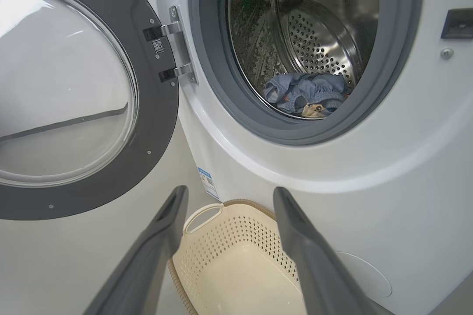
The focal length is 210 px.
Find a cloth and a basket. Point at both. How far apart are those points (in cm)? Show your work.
Cloth: at (295, 90), depth ~ 39.8 cm
Basket: at (233, 269), depth ~ 50.5 cm
Difference across the image ~ 41.0 cm
Depth difference = 50.5 - 39.8 = 10.7 cm
Total distance = sqrt(difference across the image**2 + depth difference**2) = sqrt(41.0**2 + 10.7**2) = 42.4 cm
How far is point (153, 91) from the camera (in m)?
0.419
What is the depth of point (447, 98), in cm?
17.7
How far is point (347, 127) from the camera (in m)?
0.264
